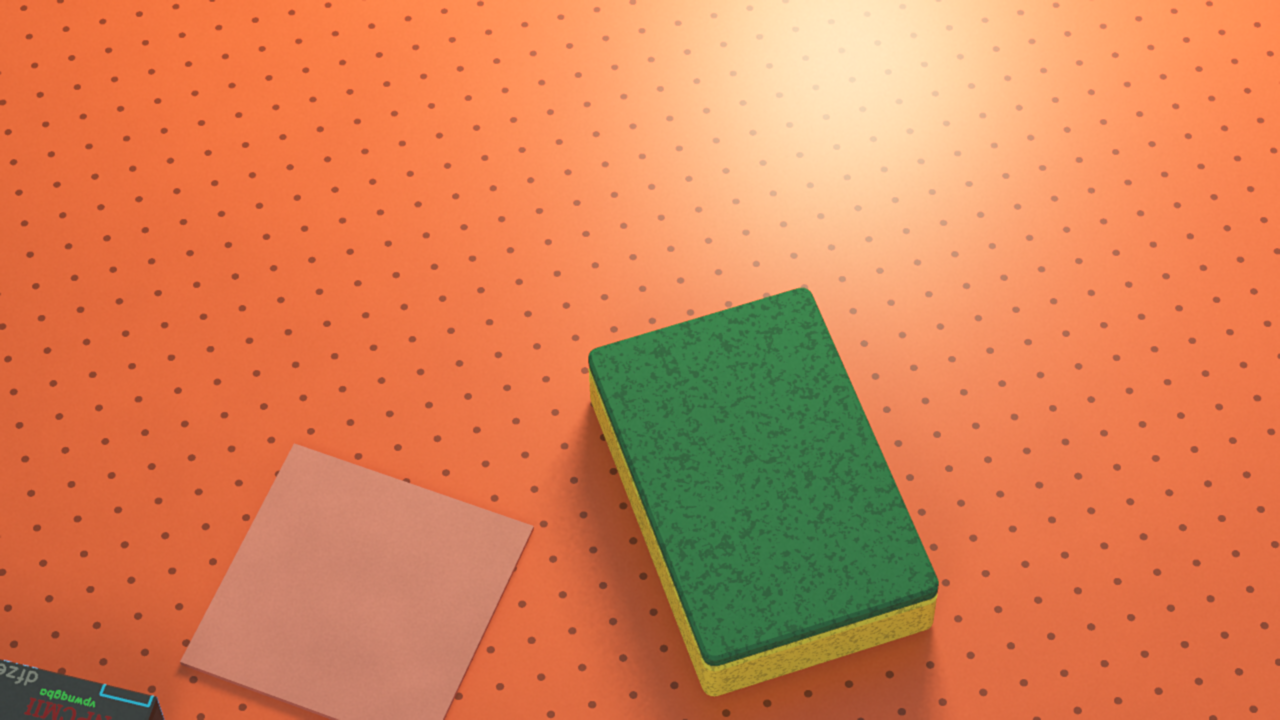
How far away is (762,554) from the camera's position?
90.7cm

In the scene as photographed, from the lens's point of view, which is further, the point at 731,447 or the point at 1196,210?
the point at 1196,210

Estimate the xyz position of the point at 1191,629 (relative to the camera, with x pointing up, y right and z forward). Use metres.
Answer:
(-0.079, 0.162, 0.922)

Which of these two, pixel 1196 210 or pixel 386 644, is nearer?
pixel 386 644

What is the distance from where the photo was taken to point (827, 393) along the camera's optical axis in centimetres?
93.5

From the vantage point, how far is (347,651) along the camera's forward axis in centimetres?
92.0

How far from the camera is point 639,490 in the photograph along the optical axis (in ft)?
3.019

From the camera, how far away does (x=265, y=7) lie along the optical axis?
3.437 feet

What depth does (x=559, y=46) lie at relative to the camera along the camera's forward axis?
3.403ft

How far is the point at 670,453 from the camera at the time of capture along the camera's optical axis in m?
0.925

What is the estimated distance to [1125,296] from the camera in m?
0.983

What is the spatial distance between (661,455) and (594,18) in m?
0.185

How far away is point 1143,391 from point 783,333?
0.114 meters

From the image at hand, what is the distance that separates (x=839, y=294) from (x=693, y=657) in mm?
138

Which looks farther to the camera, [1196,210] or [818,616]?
[1196,210]

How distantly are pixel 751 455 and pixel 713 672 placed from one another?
0.068 m

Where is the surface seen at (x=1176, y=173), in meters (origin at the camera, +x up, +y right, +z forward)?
(0.060, 0.172, 1.007)

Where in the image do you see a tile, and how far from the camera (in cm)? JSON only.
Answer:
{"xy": [357, 593], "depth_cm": 93.0}
